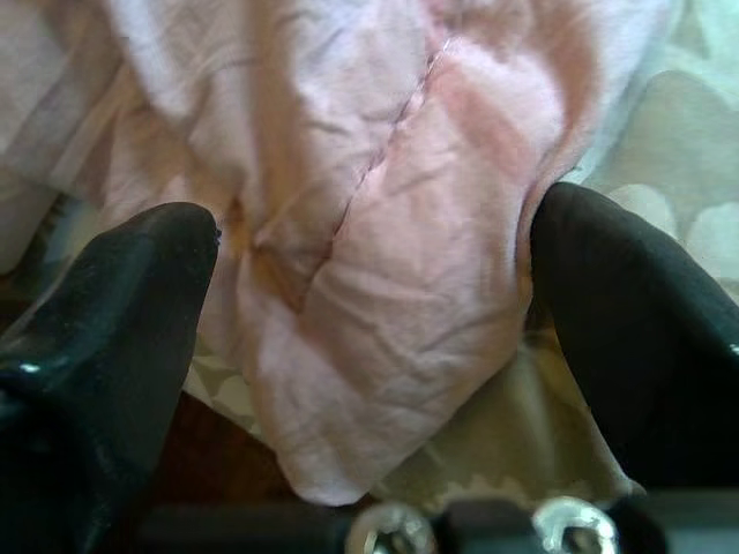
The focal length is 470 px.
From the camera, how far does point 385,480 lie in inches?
4.22

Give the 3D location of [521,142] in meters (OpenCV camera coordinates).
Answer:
(0.030, -0.025, 0.088)

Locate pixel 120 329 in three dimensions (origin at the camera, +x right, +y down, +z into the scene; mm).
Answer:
(-31, 7, 59)

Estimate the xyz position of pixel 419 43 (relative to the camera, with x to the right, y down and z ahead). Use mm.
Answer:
(11, -47, 92)

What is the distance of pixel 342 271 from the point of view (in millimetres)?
96

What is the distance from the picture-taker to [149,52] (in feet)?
0.358

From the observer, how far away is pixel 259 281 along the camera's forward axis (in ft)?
0.360

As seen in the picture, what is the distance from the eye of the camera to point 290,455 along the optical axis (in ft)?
0.340

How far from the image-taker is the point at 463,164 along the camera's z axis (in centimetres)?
9.0

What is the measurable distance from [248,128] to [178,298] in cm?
4.4

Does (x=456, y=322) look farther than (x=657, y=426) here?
Yes

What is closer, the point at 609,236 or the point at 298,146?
the point at 609,236

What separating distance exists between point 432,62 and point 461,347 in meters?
0.059

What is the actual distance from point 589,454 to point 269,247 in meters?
0.082

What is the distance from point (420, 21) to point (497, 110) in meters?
0.024

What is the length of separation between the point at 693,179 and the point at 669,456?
61mm

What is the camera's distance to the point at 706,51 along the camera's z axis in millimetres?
96

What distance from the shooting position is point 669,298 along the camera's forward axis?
0.061m

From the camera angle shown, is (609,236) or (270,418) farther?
(270,418)

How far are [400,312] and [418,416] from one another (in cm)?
2.3

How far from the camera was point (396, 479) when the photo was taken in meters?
0.107
